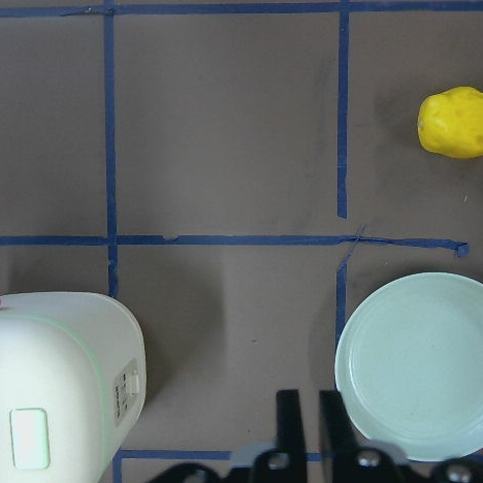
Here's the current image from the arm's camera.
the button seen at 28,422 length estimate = 0.05 m.
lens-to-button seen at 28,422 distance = 0.34 m.
